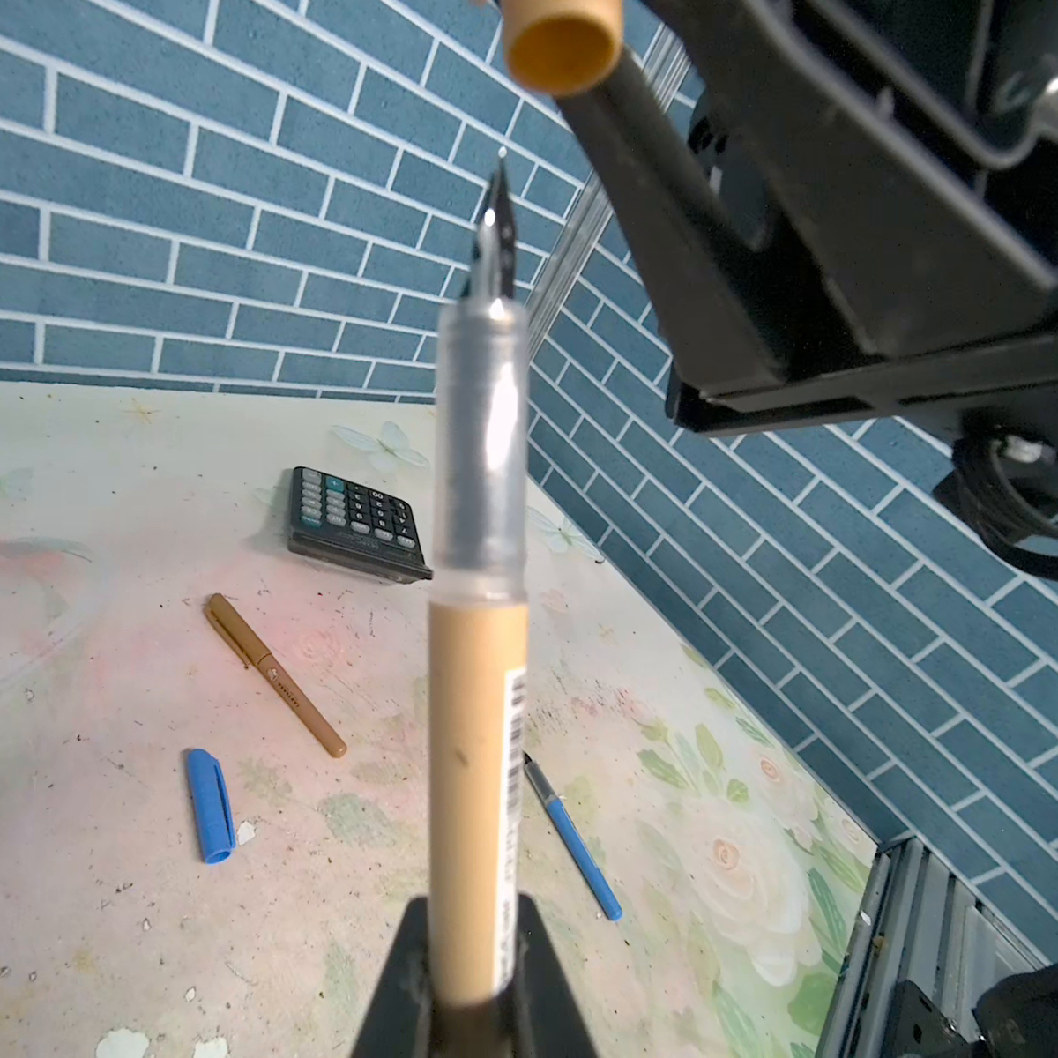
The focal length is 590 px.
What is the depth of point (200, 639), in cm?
39.7
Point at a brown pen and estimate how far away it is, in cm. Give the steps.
Position in the image: (250, 648)
Endpoints: (208, 599), (341, 756)
Size in the image = sqrt((341 - 208)^2 + (756 - 599)^2) = 206 px
Actual size: about 13.7 cm
Distance from the camera = focal length * actual size / size in the image = 590 * 13.7 / 206 = 39.2 cm
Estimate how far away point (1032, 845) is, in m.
0.58
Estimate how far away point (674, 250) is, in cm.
9.1
